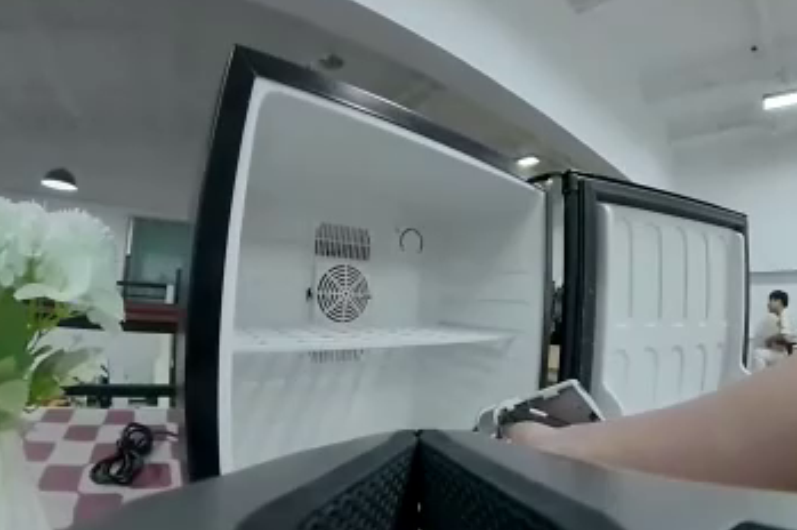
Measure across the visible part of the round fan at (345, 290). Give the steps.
Physical size ≈ 7.7 cm
Edge pixels: (323, 314), (361, 275)
Apparent size = √((361 − 323)² + (314 − 275)²) = 54 px
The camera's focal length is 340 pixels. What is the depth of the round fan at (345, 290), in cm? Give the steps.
Depth = focal length × physical size / apparent size = 340 × 7.7 / 54 = 48.5 cm
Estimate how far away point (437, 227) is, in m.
0.573
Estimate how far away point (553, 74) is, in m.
2.046
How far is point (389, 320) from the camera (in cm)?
53.4
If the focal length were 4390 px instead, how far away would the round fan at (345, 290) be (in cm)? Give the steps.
Depth = focal length × physical size / apparent size = 4390 × 7.7 / 54 = 626.0 cm
